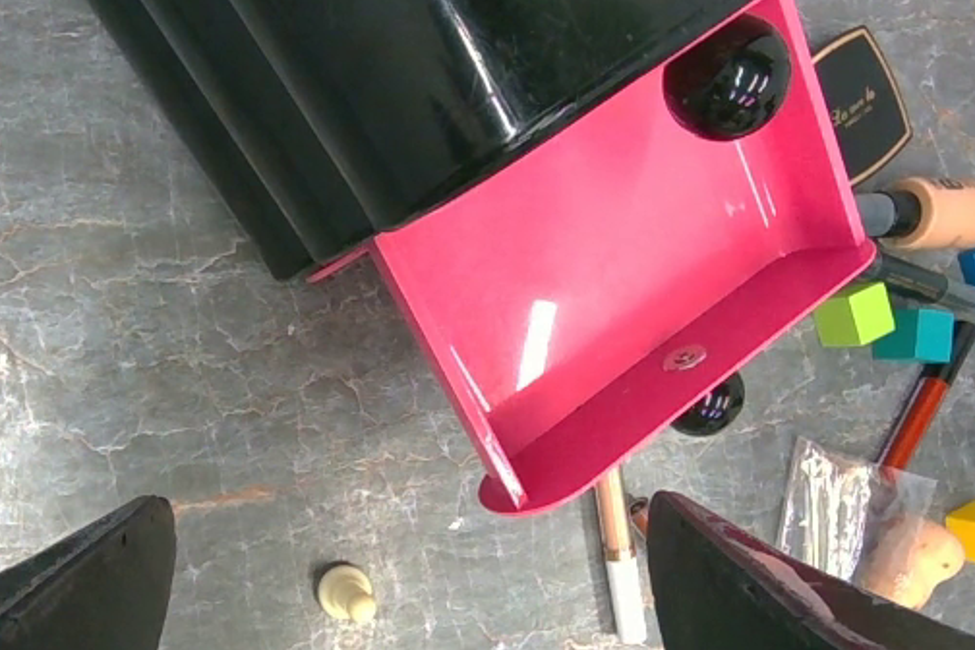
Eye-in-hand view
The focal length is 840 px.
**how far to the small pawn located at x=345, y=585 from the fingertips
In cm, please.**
18.9

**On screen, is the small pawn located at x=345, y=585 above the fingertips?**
no

